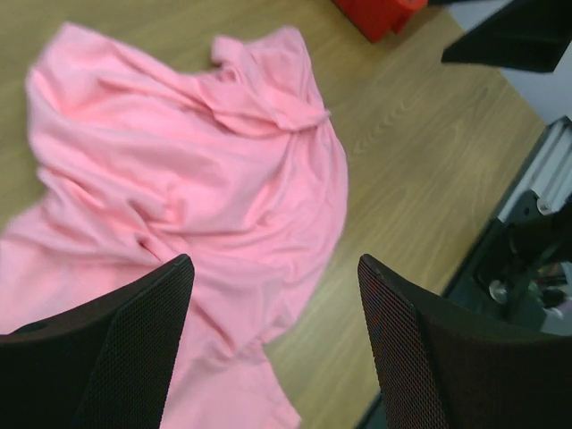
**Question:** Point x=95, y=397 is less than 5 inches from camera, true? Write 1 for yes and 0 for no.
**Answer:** 1

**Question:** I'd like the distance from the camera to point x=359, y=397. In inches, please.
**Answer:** 13.0 inches.

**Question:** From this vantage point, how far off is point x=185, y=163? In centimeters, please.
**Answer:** 30.0 centimeters.

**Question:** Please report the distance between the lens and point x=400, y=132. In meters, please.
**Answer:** 0.460 meters.

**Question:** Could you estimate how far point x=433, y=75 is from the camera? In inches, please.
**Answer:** 20.6 inches.

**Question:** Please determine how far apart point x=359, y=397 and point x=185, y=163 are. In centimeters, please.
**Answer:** 26.9 centimeters.

